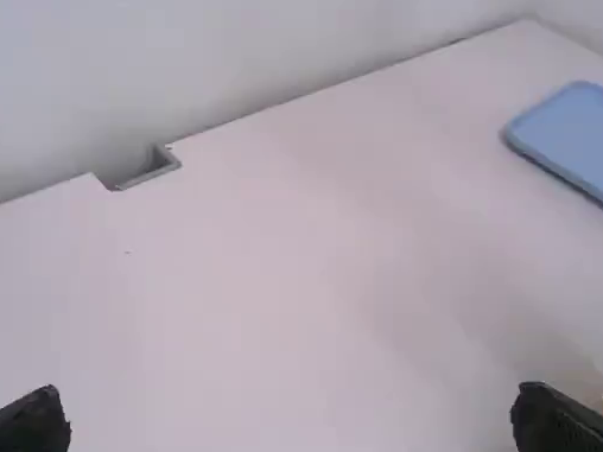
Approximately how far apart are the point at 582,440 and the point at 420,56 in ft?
2.102

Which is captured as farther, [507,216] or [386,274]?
[507,216]

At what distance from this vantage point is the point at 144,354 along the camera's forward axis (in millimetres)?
269

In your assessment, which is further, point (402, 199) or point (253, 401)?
point (402, 199)

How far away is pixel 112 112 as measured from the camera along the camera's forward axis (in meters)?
0.369

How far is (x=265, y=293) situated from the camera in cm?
31.8

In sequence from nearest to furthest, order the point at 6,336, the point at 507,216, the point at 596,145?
1. the point at 6,336
2. the point at 507,216
3. the point at 596,145

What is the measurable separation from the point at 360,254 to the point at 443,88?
32.8 centimetres

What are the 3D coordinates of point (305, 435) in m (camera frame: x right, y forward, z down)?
(0.002, 0.256, 0.118)

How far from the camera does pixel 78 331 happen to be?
27.0 centimetres

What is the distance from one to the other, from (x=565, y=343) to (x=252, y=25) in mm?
367

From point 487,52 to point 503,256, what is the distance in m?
0.430

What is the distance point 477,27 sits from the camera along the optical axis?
759mm

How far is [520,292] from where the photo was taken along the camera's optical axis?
37.0 cm

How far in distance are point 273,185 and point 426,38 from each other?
0.402 m

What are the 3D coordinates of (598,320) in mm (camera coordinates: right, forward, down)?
(235, 368, 75)

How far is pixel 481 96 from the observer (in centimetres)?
59.6

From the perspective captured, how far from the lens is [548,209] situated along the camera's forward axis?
458mm

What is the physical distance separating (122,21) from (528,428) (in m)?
0.350

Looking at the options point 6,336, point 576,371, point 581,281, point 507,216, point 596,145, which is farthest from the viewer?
point 596,145

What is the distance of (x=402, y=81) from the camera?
58.1 centimetres

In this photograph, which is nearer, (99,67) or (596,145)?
(99,67)

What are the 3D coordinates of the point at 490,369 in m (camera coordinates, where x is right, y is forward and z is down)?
(0.128, 0.313, 0.098)
